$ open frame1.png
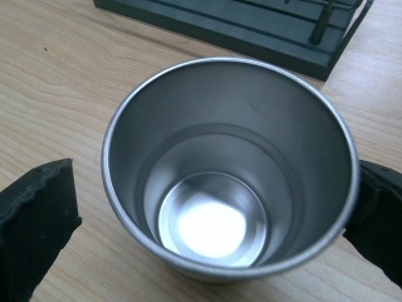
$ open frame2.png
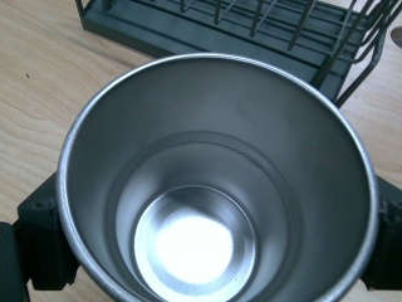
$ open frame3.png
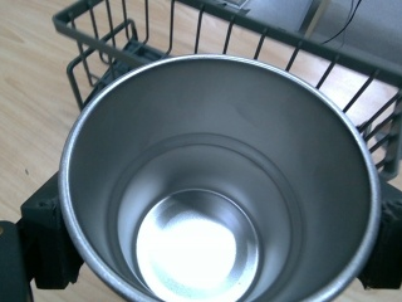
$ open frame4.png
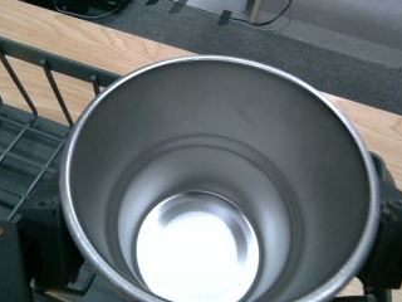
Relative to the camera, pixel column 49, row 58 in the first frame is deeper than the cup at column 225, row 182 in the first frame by 3 inches.
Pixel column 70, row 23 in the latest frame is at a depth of 12 inches.
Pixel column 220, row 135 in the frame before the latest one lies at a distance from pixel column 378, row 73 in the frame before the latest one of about 6 inches.
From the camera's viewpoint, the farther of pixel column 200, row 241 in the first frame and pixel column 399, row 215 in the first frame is pixel column 200, row 241 in the first frame.
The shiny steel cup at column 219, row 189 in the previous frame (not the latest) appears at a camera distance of 5 inches.
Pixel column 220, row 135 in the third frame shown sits 4 inches from the camera.
